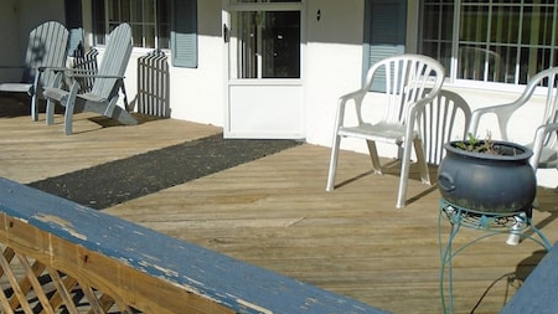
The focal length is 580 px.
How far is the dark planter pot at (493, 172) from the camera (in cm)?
205.9
